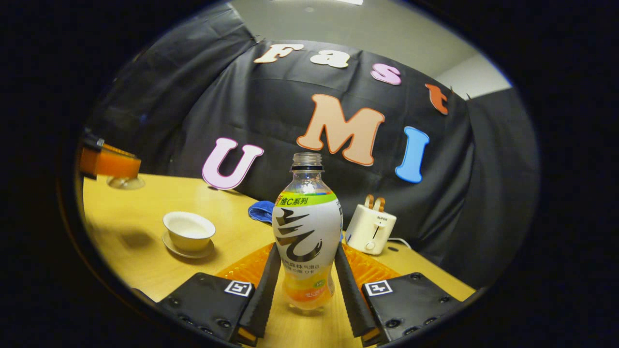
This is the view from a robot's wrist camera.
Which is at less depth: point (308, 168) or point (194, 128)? Point (308, 168)
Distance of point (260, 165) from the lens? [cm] 73.6 centimetres
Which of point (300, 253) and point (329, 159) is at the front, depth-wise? Point (300, 253)
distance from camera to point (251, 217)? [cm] 48.6 centimetres
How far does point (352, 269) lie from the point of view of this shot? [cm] 8.8 centimetres
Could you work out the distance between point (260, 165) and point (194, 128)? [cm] 53.0 centimetres
